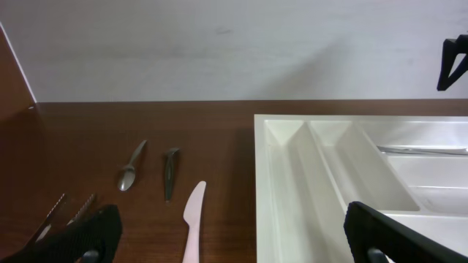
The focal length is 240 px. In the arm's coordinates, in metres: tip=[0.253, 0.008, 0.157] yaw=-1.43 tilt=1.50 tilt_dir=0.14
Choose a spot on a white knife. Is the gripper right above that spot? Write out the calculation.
White knife: at (192, 212)
Going straight down, the gripper lands: below the image
Error right in the image ≈ -0.056 m
Error up in the image ≈ 0.146 m
Image right, in the arm's axes = (cos(yaw), sin(yaw)) = (cos(-1.43), sin(-1.43)) = (0.140, -0.990)
Image up, in the arm's axes = (-sin(yaw), cos(yaw)) = (0.990, 0.140)
Move = error right × image right + error up × image up = -0.056 × (0.140, -0.990) + 0.146 × (0.990, 0.140) = (0.137, 0.076) m
New position = tip + move = (0.253, 0.008) + (0.137, 0.076) = (0.390, 0.084) m
Distance to move = √(0.137² + 0.076²) = 0.157 m
Lined up (within 0.02 m)? 0.157 ≥ 0.02, so no
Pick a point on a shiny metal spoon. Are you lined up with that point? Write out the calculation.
Shiny metal spoon: at (127, 179)
Going straight down, the gripper lands: below the image
Error right in the image ≈ -0.162 m
Error up in the image ≈ 0.206 m
Image right, in the arm's axes = (cos(yaw), sin(yaw)) = (cos(-1.43), sin(-1.43)) = (0.140, -0.990)
Image up, in the arm's axes = (-sin(yaw), cos(yaw)) = (0.990, 0.140)
Move = error right × image right + error up × image up = -0.162 × (0.140, -0.990) + 0.206 × (0.990, 0.140) = (0.181, 0.189) m
New position = tip + move = (0.253, 0.008) + (0.181, 0.189) = (0.434, 0.197) m
Distance to move = √(0.181² + 0.189²) = 0.262 m
Lined up (within 0.02 m)? 0.262 ≥ 0.02, so no
